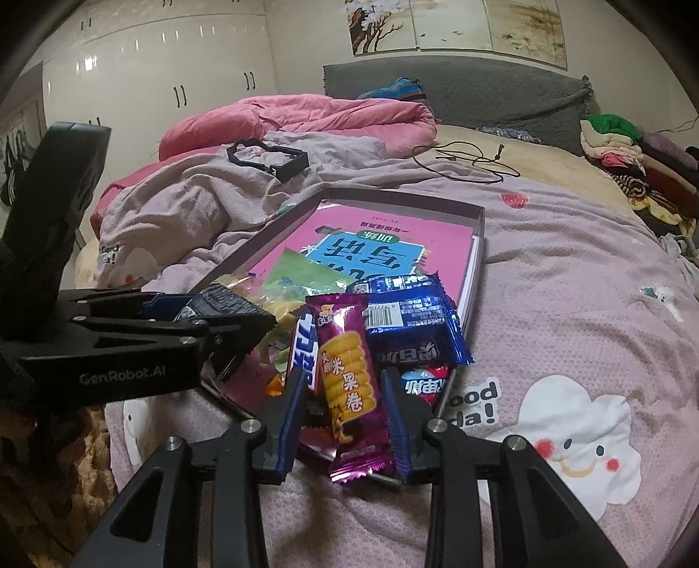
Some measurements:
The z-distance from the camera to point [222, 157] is 0.39 m.
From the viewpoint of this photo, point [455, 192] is 0.40 m away.
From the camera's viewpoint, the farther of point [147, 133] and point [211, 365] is point [147, 133].
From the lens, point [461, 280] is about 0.23 m away.
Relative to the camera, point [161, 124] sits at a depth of 1.39 m.
